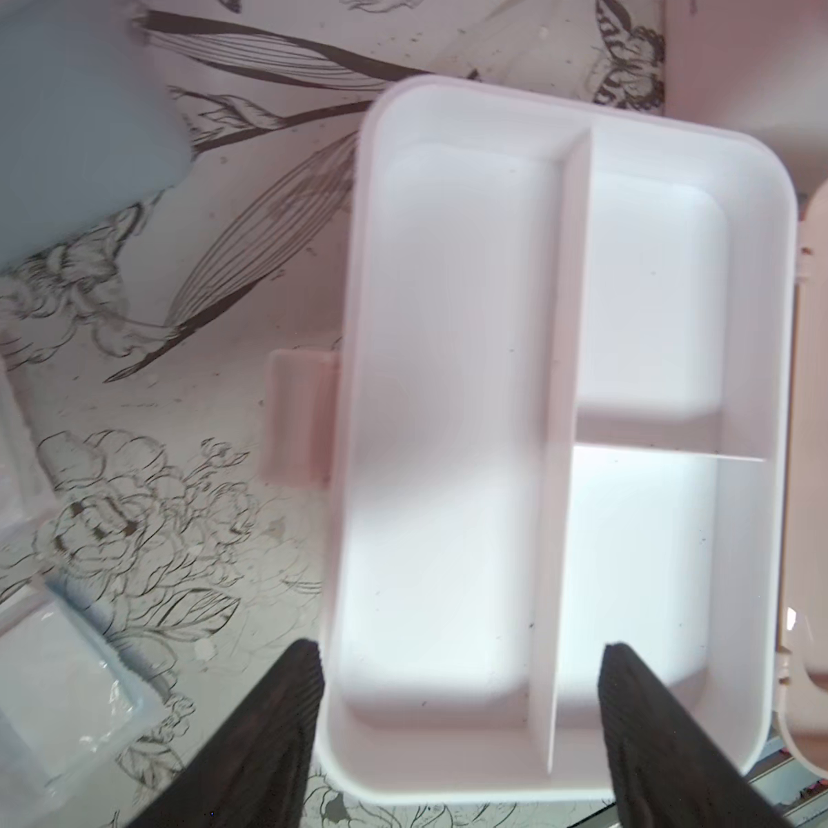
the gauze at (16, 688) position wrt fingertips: left by 23 centimeters, down by 14 centimeters, forward by 9 centimeters
